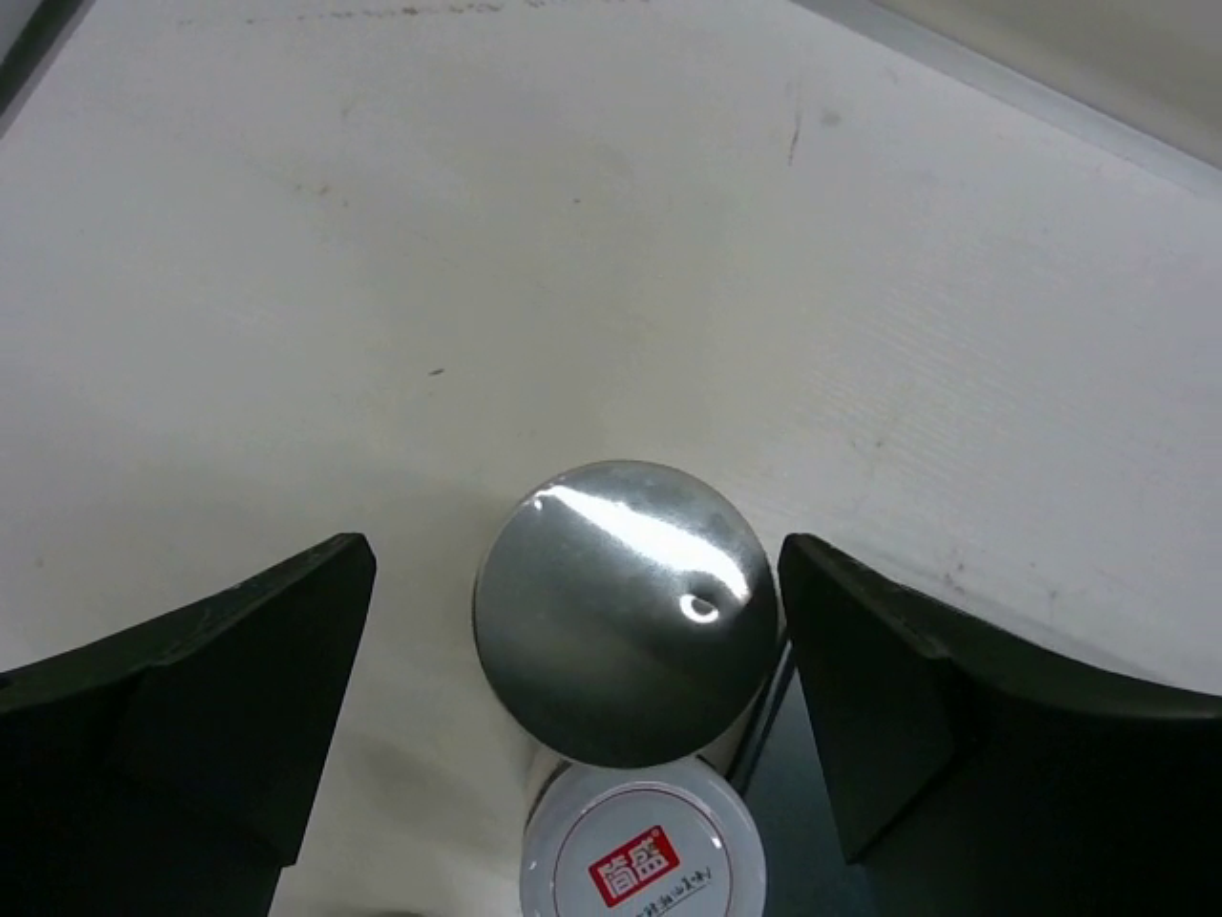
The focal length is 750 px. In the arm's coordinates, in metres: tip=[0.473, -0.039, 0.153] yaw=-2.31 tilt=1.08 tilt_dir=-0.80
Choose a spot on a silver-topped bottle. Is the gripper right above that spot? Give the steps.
Silver-topped bottle: at (627, 612)
Where the gripper would land: (573, 552)
Offset right in the picture ≈ 0.009 m
Offset up in the picture ≈ -0.012 m
Picture right, in the arm's axes = (cos(yaw), sin(yaw)) = (cos(-2.31), sin(-2.31)) = (-0.674, -0.739)
Picture up, in the arm's axes = (-sin(yaw), cos(yaw)) = (0.739, -0.674)
Move = offset right * picture right + offset up * picture up = 0.009 * (-0.674, -0.739) + (-0.012) * (0.739, -0.674) = (-0.015, 0.001) m
New position = tip + move = (0.473, -0.039) + (-0.015, 0.001) = (0.458, -0.038) m
Length of the move = sqrt((-0.015)^2 + 0.001^2) = 0.015 m
Lined up (within 0.02 m)? 0.015 < 0.02, so yes
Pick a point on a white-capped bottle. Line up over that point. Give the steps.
White-capped bottle: at (646, 864)
Where the gripper would land: (573, 552)
Offset right in the picture ≈ 0.021 m
Offset up in the picture ≈ -0.072 m
Picture right, in the arm's axes = (cos(yaw), sin(yaw)) = (cos(-2.31), sin(-2.31)) = (-0.674, -0.739)
Picture up, in the arm's axes = (-sin(yaw), cos(yaw)) = (0.739, -0.674)
Move = offset right * picture right + offset up * picture up = 0.021 * (-0.674, -0.739) + (-0.072) * (0.739, -0.674) = (-0.067, 0.033) m
New position = tip + move = (0.473, -0.039) + (-0.067, 0.033) = (0.406, -0.006) m
Length of the move = sqrt((-0.067)^2 + 0.033^2) = 0.075 m
Lined up before the move (within 0.02 m)? 0.075 >= 0.02, so no
